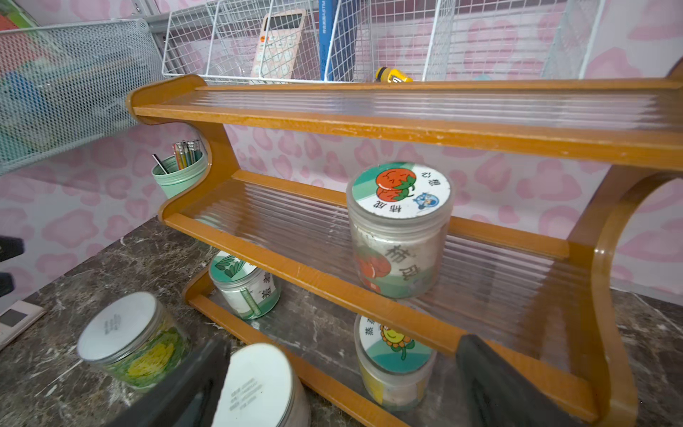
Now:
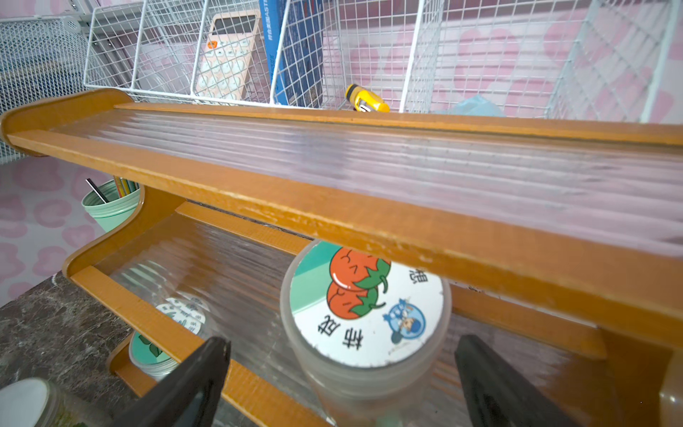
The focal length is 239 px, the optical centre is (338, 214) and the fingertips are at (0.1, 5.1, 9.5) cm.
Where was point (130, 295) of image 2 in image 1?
[213, 229]
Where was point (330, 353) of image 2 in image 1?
[382, 214]
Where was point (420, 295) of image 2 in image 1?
[435, 190]
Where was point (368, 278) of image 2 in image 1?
[402, 185]
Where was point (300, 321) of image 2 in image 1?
[361, 203]
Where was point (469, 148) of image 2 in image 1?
[473, 98]
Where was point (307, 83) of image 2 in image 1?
[346, 67]
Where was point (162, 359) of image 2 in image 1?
[236, 279]
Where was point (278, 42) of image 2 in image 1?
[330, 34]
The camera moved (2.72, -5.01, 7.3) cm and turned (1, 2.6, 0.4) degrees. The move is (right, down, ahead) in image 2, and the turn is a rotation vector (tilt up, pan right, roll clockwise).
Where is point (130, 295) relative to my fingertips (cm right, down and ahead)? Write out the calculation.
Same point in image 1: (213, 229)
Lens distortion: small
With the camera's turn undone = (213, 229) rotated by (-1, -2.6, -0.4) degrees = (199, 235)
Parallax in x = 199 − 130 = 69 px
Pixels from centre = 199 − 338 = -139 px
Depth = (focal length × move right − pixels from centre × move ahead) / parallax = (239 × 2.72 − (-139) × 7.3) / 69 = (650.08 − (-1014.7)) / 69 = 1664.78 / 69 = 24.1 cm
Right of the camera ≈ -21.1 cm
Down from the camera ≈ 7.7 cm
From the fingertips = (right, down, depth) − fingertips = (-21.1, 7.7, 24.1) − (0.1, 5.1, 9.5) = (-21.2, 2.6, 14.6) cm
Between the fingers? no
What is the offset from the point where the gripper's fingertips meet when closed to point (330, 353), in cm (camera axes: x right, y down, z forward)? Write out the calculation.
Same point in image 1: (382, 214)
Lens distortion: small
With the camera's turn undone = (382, 214) rotated by (-1, -2.6, -0.4) degrees = (371, 218)
Parallax in y = 218 − 353 = -135 px
Pixels from centre = 218 − 214 = 4 px
Depth = (focal length × move down − pixels from centre × move ahead) / parallax = (239 × (-5.01) − 4 × 7.3) / (-135) = (-1197.39 − 29.2) / (-135) = -1226.59 / (-135) = 9.1 cm
Right of the camera ≈ -0.3 cm
Down from the camera ≈ 5.0 cm
From the fingertips = (right, down, depth) − fingertips = (-0.3, 5.0, 9.1) − (0.1, 5.1, 9.5) = (-0.4, -0.1, -0.4) cm
Between the fingers? yes
